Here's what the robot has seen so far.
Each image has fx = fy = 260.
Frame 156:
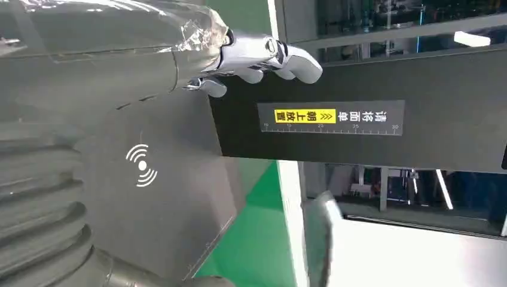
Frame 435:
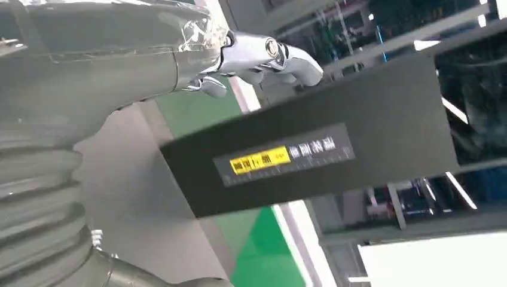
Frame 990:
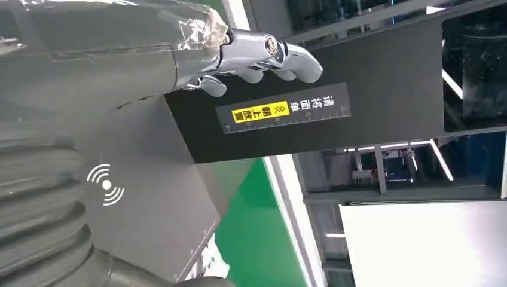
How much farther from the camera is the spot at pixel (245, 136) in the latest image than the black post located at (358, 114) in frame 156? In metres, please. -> 0.08 m.
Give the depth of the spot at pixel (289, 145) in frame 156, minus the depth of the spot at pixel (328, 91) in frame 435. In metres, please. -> 0.10 m.
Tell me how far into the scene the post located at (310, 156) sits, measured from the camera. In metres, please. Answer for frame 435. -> About 0.35 m.
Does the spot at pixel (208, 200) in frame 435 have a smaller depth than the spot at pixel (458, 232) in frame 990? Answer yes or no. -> Yes.
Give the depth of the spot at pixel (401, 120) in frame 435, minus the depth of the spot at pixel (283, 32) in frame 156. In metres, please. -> -2.08 m.
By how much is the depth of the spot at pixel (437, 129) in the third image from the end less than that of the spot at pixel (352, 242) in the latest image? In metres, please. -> 2.55 m.
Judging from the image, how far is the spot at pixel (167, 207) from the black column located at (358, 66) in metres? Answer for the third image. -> About 0.36 m.
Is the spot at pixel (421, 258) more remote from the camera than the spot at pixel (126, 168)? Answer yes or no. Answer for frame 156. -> Yes.
